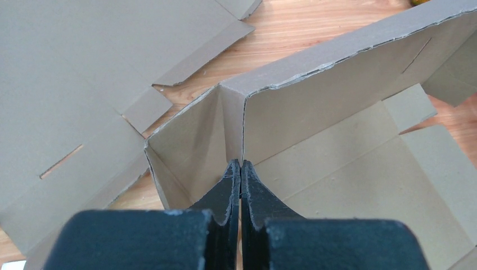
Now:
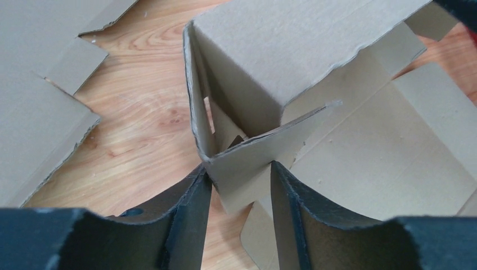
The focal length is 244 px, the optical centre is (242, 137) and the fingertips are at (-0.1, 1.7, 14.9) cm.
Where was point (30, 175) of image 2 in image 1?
[97, 190]
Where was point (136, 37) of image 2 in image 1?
[195, 90]
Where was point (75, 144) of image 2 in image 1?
[139, 176]
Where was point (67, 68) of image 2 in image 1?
[139, 110]
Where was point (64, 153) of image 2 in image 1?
[130, 180]
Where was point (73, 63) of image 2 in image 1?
[144, 106]
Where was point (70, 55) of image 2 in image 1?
[143, 99]
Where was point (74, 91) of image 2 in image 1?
[143, 130]
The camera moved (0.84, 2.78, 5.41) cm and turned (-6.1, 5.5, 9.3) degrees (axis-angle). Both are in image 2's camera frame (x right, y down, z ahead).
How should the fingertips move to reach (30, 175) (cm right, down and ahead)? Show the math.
Match in image 1: (97, 190)
Lens distortion: small
Without the rotation = (97, 190) rotated by (6.1, -5.5, -9.3) degrees = (76, 191)
Shift in x = 76 - 30 = 46 px
Pixels from centre = 76 - 242 = -166 px
Depth = (focal length * move right - pixels from centre * move ahead) / shift = (244 * 0.84 - (-166) * 5.41) / 46 = (204.96 - (-898.06)) / 46 = 1103.02 / 46 = 24.0 cm
Right of the camera ≈ -21.3 cm
Down from the camera ≈ 3.8 cm
Offset = (right, down, depth) - fingertips = (-21.3, 3.8, 24.0) - (-0.1, 1.7, 14.9) = (-21.2, 2.1, 9.1) cm
Between the fingers? no
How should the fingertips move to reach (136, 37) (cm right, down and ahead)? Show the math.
Match in image 1: (195, 90)
Lens distortion: small
Without the rotation = (195, 90) rotated by (6.1, -5.5, -9.3) degrees = (159, 72)
Shift in y = 72 - 37 = 35 px
Pixels from centre = 72 - 137 = -65 px
Depth = (focal length * move down - pixels from centre * move ahead) / shift = (244 * 2.78 - (-65) * 5.41) / 35 = (678.32 - (-351.65)) / 35 = 1029.97 / 35 = 29.4 cm
Right of the camera ≈ -12.9 cm
Down from the camera ≈ -12.2 cm
Offset = (right, down, depth) - fingertips = (-12.9, -12.2, 29.4) - (-0.1, 1.7, 14.9) = (-12.8, -13.9, 14.5) cm
Between the fingers? no
